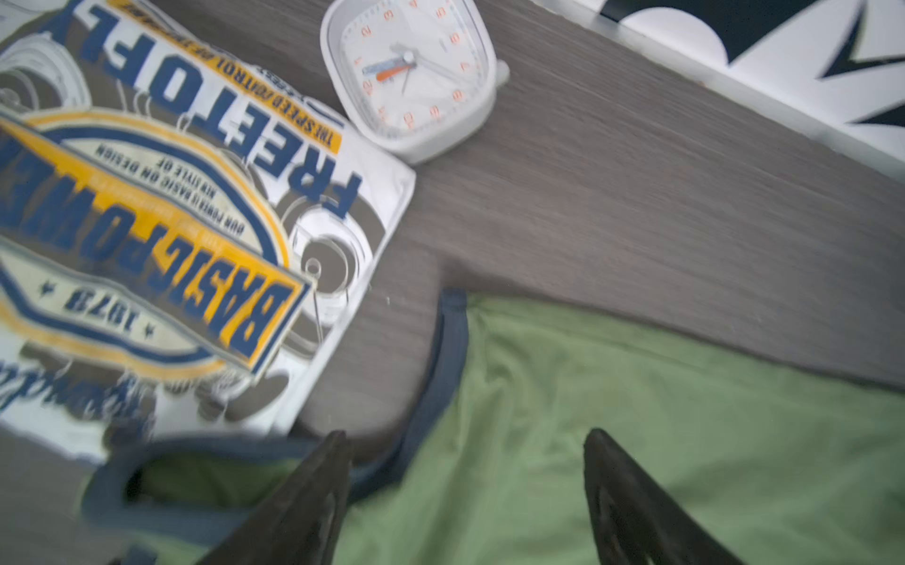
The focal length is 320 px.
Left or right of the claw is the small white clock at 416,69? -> Left.
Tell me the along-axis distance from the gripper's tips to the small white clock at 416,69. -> 16.4cm.
